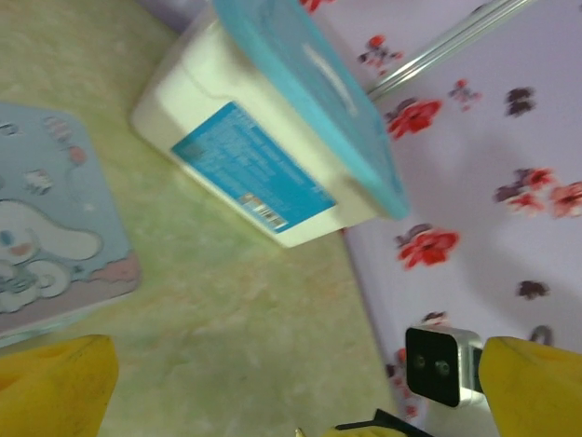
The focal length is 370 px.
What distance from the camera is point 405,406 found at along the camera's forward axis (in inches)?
25.92

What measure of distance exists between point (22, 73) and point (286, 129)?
0.779 feet

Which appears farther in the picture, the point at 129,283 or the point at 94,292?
the point at 129,283

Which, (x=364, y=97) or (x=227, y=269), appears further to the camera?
(x=364, y=97)

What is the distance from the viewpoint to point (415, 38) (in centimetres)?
73.0

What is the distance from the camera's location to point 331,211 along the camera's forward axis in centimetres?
46.5

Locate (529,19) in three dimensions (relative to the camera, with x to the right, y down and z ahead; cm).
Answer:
(44.7, -37.3, 67.5)

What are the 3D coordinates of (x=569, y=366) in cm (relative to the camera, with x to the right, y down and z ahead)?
(5.6, 3.0, 7.3)

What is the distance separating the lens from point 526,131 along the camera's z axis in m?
0.643

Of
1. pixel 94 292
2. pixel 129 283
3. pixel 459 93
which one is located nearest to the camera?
pixel 94 292

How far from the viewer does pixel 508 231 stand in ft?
2.059

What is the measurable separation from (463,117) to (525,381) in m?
0.734

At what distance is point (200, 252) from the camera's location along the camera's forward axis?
1.302ft

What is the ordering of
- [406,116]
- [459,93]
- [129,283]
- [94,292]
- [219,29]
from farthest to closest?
[406,116], [459,93], [219,29], [129,283], [94,292]

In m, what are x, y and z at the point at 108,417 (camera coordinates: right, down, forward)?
(-0.126, 0.138, 0.252)

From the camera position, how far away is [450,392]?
207 mm

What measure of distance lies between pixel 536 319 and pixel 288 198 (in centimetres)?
45.8

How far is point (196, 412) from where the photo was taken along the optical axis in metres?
0.308

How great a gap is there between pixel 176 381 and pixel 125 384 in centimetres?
4.6

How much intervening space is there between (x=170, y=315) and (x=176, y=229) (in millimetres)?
93

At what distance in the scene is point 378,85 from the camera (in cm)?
80.2

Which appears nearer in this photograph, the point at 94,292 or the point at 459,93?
the point at 94,292

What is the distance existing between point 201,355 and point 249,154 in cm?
21.0
